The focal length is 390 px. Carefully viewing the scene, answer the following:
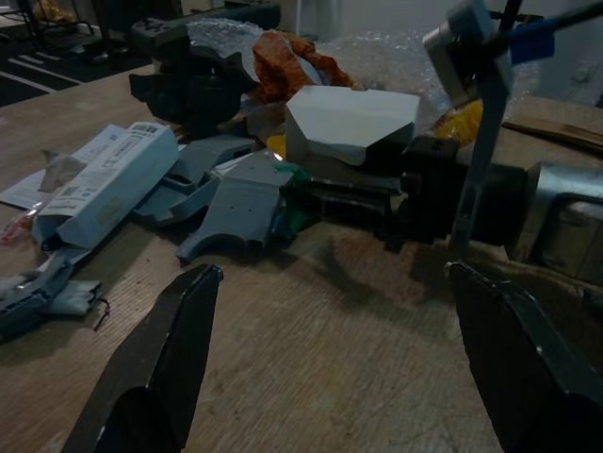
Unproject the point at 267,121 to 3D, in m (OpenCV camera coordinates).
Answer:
(-0.039, -0.106, 0.392)

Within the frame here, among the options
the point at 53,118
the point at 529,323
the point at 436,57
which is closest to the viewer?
the point at 529,323

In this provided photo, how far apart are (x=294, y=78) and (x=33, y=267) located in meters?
0.256

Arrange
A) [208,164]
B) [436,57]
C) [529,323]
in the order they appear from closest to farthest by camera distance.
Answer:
[529,323] → [436,57] → [208,164]

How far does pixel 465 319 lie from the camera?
0.318ft

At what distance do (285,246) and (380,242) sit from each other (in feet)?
0.210

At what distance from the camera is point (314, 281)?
0.763ft

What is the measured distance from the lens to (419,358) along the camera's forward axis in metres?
0.196

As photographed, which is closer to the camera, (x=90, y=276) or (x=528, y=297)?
(x=528, y=297)

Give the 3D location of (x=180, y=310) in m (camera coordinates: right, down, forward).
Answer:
(-0.026, 0.017, 0.079)

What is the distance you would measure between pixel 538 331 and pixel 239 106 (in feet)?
1.193

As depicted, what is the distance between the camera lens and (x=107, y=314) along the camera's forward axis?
21.4 centimetres

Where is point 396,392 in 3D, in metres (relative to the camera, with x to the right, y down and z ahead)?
(0.042, 0.078, 0.181)

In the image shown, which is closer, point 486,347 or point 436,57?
point 486,347

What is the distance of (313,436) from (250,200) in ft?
0.505

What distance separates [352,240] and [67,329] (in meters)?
0.176

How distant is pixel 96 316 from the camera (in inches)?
8.37

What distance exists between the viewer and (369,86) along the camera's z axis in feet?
1.326

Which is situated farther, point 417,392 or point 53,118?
point 53,118

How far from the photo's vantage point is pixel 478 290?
90mm

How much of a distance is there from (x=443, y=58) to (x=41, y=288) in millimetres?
231

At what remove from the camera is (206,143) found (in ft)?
1.141

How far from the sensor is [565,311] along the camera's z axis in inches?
8.71
